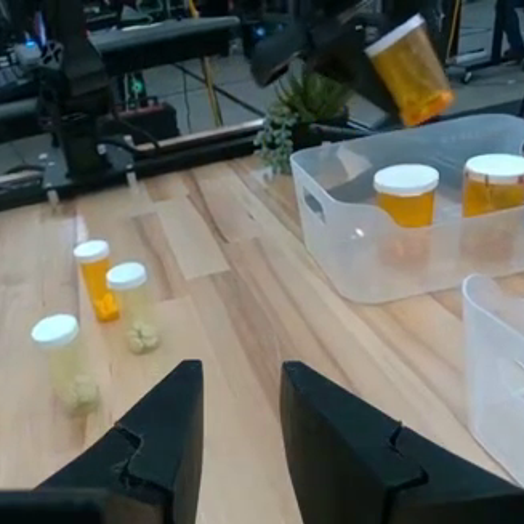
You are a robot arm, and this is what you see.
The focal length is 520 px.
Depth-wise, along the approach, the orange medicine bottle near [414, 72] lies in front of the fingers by 30.5 centimeters.
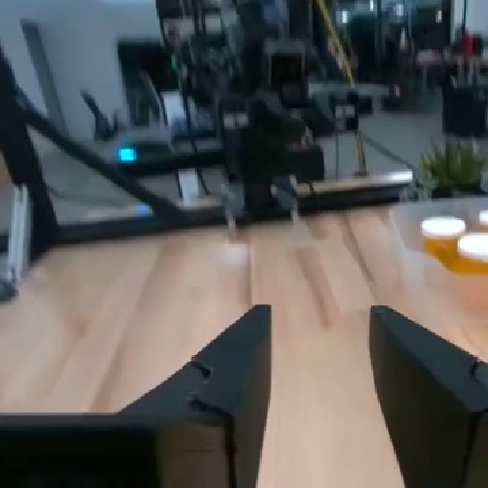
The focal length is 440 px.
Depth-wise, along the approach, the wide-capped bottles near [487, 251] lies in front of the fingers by 26.9 centimeters.
